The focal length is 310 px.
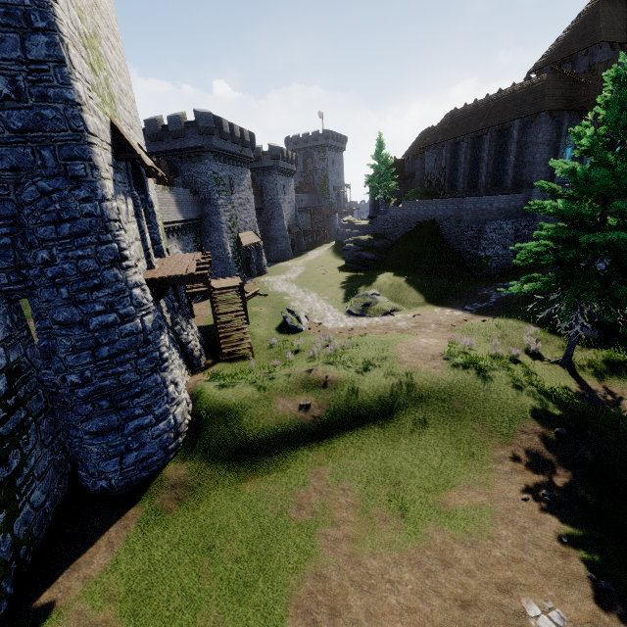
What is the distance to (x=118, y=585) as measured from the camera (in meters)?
7.30

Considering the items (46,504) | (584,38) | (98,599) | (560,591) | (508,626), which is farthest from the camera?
(584,38)

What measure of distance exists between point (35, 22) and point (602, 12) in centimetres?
4456

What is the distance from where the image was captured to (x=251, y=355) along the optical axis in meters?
18.7

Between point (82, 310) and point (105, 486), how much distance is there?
5.26 metres

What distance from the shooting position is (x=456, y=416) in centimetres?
1174

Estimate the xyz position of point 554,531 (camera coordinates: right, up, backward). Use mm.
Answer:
(5928, -5372, -7727)

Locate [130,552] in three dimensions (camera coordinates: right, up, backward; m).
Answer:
(-4.62, -6.04, -7.93)

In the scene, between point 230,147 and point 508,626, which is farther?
point 230,147

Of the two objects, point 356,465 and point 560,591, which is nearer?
point 560,591

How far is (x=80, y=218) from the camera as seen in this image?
8195mm

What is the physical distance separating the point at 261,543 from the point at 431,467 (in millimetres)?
5608

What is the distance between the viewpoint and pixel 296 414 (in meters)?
11.9

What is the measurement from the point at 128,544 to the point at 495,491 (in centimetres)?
1007

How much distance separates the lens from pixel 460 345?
15.9 m

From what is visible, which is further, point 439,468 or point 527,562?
point 439,468

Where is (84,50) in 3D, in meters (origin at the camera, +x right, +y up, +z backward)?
(-6.39, 7.35, -8.76)

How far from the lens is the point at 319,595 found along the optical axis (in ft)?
22.7

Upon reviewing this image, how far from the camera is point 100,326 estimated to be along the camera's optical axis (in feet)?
28.1

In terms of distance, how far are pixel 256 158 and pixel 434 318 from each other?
129ft

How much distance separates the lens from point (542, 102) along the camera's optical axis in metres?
24.7

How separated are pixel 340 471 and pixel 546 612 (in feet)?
18.2

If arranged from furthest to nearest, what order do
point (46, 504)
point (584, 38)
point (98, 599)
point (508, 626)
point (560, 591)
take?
1. point (584, 38)
2. point (46, 504)
3. point (98, 599)
4. point (560, 591)
5. point (508, 626)
